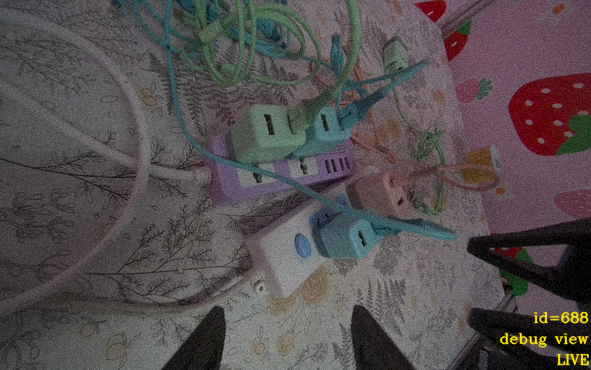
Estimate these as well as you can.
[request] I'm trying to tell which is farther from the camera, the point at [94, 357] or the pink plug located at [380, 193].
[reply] the pink plug located at [380, 193]
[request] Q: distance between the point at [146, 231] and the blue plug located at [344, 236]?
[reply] 0.144 metres
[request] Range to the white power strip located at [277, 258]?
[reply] 0.171 metres
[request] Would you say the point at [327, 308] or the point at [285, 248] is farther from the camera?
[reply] the point at [327, 308]
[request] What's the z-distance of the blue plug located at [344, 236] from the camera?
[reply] 0.167 metres
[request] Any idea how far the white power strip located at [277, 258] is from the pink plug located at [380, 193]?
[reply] 0.111 metres
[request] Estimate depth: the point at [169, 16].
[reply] 0.174 metres
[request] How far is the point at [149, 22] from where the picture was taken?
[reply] 0.181 metres
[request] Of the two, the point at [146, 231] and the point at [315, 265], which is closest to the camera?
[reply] the point at [146, 231]
